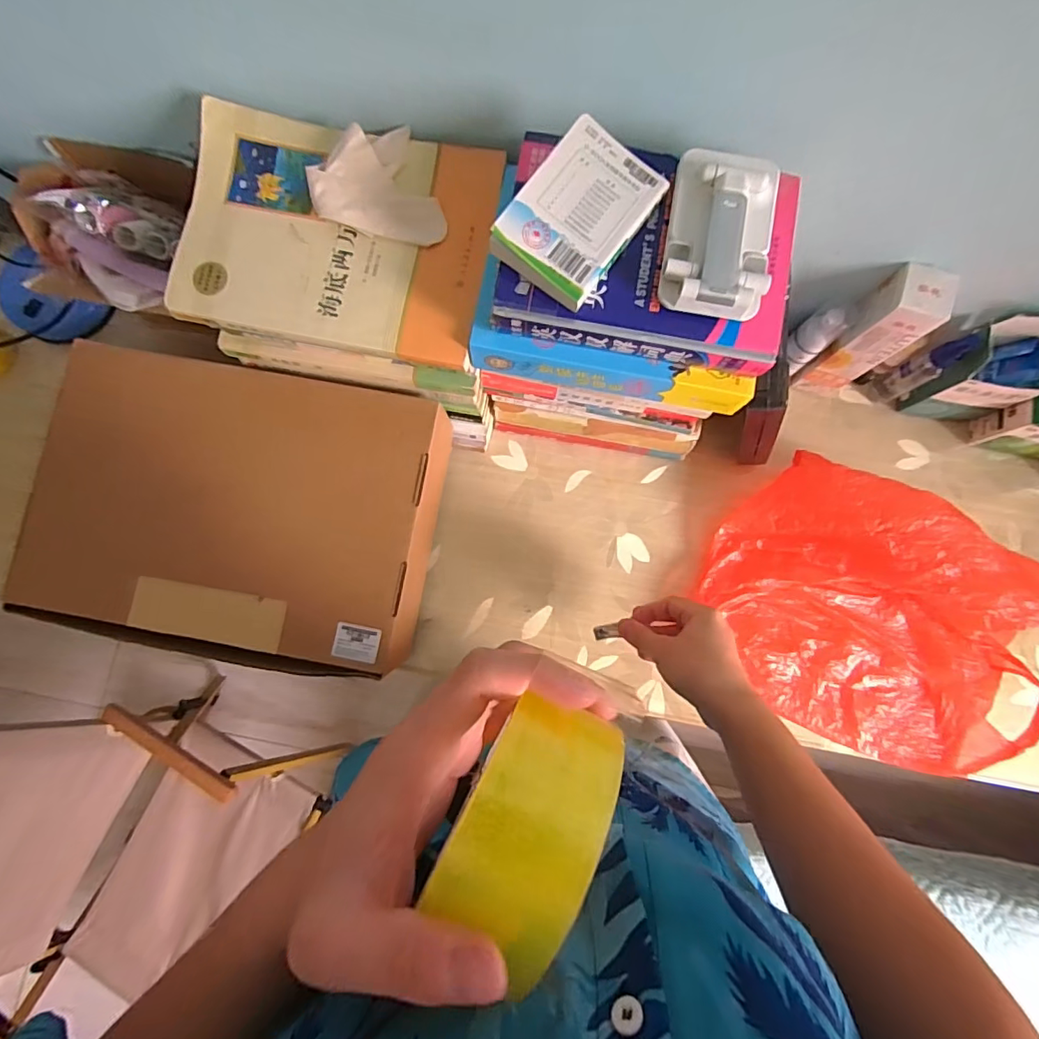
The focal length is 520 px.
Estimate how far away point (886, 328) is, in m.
0.49
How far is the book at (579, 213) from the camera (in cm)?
32.9
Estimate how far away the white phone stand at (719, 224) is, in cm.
32.7
